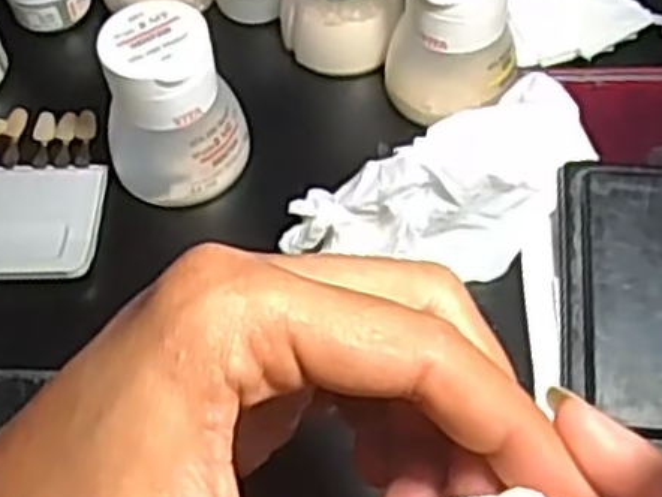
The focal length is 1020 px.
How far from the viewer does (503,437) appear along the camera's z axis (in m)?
0.200

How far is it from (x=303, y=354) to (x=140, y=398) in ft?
0.102

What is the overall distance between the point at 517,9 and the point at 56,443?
0.285 meters

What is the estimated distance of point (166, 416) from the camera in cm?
18.7

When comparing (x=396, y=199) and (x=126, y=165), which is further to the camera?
(x=126, y=165)

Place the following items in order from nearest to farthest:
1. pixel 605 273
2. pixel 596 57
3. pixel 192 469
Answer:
pixel 192 469 < pixel 605 273 < pixel 596 57

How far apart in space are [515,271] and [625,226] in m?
0.041

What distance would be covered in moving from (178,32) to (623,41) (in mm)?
178

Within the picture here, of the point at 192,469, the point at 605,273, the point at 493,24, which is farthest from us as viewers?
the point at 493,24

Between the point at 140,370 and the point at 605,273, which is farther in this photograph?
the point at 605,273

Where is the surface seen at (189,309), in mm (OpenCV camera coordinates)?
(-26, 11, 191)

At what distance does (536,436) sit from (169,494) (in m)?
0.071

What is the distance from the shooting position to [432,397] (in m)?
0.198

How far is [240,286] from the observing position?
194 mm

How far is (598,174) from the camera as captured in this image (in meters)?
0.332

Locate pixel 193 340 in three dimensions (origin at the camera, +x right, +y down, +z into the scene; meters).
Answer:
(-0.025, 0.017, 0.190)

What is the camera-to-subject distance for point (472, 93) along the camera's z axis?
1.247ft

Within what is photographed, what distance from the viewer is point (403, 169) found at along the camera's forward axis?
12.56 inches

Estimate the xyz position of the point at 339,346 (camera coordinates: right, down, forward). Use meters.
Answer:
(0.002, 0.018, 0.195)

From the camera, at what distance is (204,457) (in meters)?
0.189

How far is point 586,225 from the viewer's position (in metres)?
0.327

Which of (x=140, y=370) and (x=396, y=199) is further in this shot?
(x=396, y=199)

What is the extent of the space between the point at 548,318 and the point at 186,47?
0.485 ft
